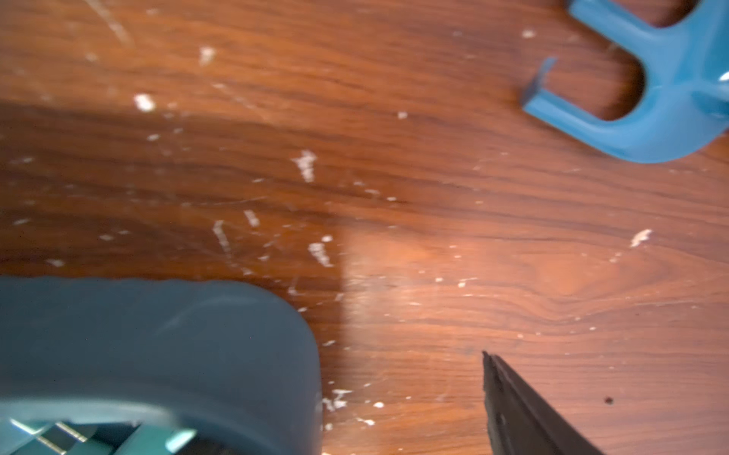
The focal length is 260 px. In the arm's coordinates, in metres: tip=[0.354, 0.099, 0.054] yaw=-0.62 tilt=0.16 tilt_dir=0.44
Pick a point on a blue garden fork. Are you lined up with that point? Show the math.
Blue garden fork: at (661, 141)
Going straight down, the gripper lands at: (368, 308)
Error right in the picture ≈ 0.121 m
Error up in the picture ≈ 0.078 m
Picture right, in the arm's axes = (cos(yaw), sin(yaw)) = (cos(-0.62), sin(-0.62)) = (0.814, -0.581)
Picture up, in the arm's axes = (-sin(yaw), cos(yaw)) = (0.581, 0.814)
Move = error right · picture right + error up · picture up = 0.121 · (0.814, -0.581) + 0.078 · (0.581, 0.814) = (0.144, -0.007) m
Goal = tip + move = (0.354, 0.099) + (0.144, -0.007) = (0.498, 0.092) m
Distance to move = √(0.144² + (-0.007)²) = 0.144 m
Lined up (within 0.02 m)? 0.144 ≥ 0.02, so no
